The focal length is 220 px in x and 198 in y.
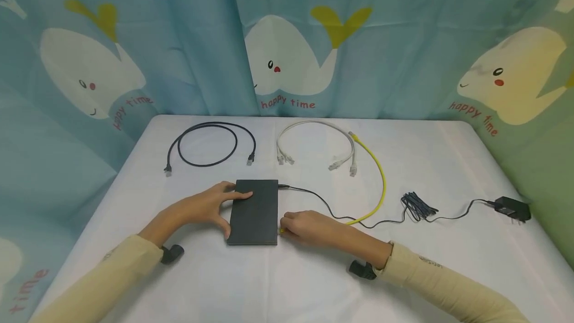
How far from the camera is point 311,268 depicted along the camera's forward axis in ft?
1.371

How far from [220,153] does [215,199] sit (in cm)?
19.3

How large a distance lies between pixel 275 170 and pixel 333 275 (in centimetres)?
28.5

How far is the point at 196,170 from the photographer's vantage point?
547mm

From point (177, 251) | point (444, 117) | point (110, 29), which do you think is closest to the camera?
point (177, 251)

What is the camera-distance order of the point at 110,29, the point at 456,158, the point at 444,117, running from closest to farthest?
the point at 110,29
the point at 456,158
the point at 444,117

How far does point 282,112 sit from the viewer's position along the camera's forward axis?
0.682 metres

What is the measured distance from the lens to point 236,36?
0.446 m

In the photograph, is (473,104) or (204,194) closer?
(204,194)

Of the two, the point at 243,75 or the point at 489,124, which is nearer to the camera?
the point at 243,75

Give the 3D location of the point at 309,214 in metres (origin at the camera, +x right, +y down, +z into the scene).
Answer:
(0.041, 0.110, 0.402)

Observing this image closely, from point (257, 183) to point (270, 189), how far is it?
3.5 cm

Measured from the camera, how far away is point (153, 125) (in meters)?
0.649

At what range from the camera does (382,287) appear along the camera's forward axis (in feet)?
1.297

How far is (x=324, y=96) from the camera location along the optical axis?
60.5 centimetres

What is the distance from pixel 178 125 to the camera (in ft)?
2.125

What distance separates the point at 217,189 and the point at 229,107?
1.039 feet

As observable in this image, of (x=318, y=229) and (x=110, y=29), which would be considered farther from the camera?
(x=110, y=29)

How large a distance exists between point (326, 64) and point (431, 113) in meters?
0.408

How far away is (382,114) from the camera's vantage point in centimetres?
67.8

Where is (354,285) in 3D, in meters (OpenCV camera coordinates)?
(0.124, 0.254, 0.398)

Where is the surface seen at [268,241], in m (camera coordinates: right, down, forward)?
(-0.038, 0.183, 0.446)

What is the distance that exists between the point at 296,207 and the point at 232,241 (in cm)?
15.8
